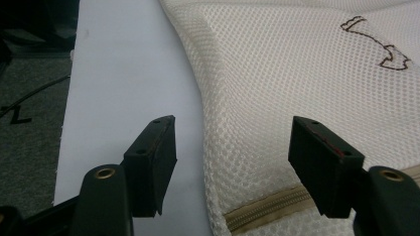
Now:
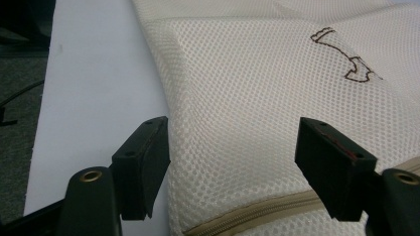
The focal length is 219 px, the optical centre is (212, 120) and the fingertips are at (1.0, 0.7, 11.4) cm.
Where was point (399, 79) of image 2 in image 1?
out of view
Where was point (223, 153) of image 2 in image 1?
[257, 142]
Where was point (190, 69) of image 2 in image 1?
[222, 52]
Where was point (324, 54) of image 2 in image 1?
[356, 43]
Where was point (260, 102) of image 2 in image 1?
[292, 88]
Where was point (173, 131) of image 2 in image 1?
[207, 121]
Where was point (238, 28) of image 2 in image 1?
[267, 14]
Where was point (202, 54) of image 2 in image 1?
[233, 39]
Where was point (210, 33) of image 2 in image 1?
[239, 18]
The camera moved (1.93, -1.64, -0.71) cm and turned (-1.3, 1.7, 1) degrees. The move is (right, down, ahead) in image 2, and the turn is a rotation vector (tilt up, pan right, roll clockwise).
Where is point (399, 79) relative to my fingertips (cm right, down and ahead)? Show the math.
In image 1: out of view, so can't triangulate
Depth by eye ≈ 22.7 cm
Right of the camera = (x − centre x) × depth ÷ focal length = (399 − 212) × 22.7 ÷ 219 = 19.4 cm
Down from the camera = (y − centre y) × depth ÷ focal length = (79 − 120) × 22.7 ÷ 219 = -4.2 cm
From the fingertips = (right, down, depth) − fingertips = (19.4, -4.2, 22.7) − (1.0, 0.7, 11.4) = (18.4, -4.9, 11.3) cm
Between the fingers? no
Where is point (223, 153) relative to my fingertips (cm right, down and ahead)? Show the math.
In image 1: (257, 142)
Lens distortion: small
With the camera's turn undone = (257, 142) rotated by (1.3, -1.7, -1) degrees = (251, 136)
Shift in x = 251 − 223 = 28 px
Pixels from centre = 251 − 212 = 39 px
Depth = (focal length × move right − pixels from centre × move ahead) ÷ shift = (219 × 1.93 − 39 × (-0.71)) ÷ 28 = (422.67 − (-27.69)) ÷ 28 = 450.36 ÷ 28 = 16.1 cm
Right of the camera = (x − centre x) × depth ÷ focal length = (223 − 212) × 16.1 ÷ 219 = 0.8 cm
Down from the camera = (y − centre y) × depth ÷ focal length = (153 − 120) × 16.1 ÷ 219 = 2.4 cm
From the fingertips = (right, down, depth) − fingertips = (0.8, 2.4, 16.1) − (1.0, 0.7, 11.4) = (-0.2, 1.7, 4.7) cm
Between the fingers? no
